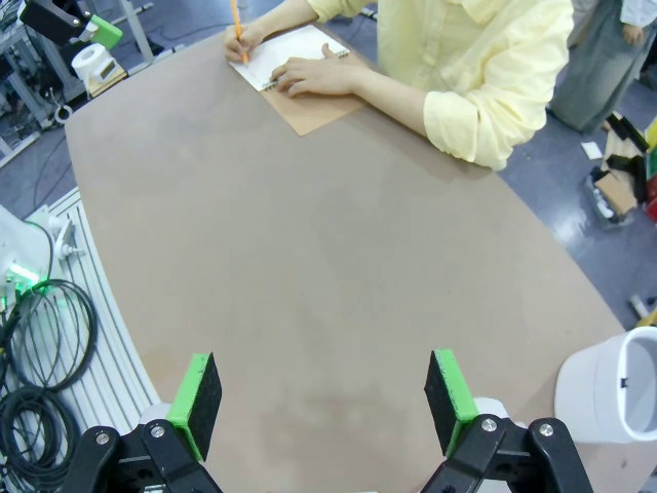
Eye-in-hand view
**What depth does the camera see the spot at pixel (x=597, y=268) at? Report lengths in mm.**
around 1462 millimeters

**Which one is farther, camera-wise: the spot at pixel (x=290, y=409) or the spot at pixel (x=45, y=196)?**
the spot at pixel (x=45, y=196)

**Which is closer to the camera if you compare the spot at pixel (x=45, y=346) and the spot at pixel (x=139, y=32)?**
the spot at pixel (x=45, y=346)

**What's the distance to the spot at pixel (x=380, y=98) from the camera position? Report lengths in mm.**
around 569 millimeters

**depth of the spot at pixel (x=419, y=201)
Report lengths in mm.**
around 534 millimeters

**Quick check: how far is the spot at pixel (x=597, y=268) from the spot at pixel (x=45, y=346)? Report lengths in mm.**
around 2050 millimeters

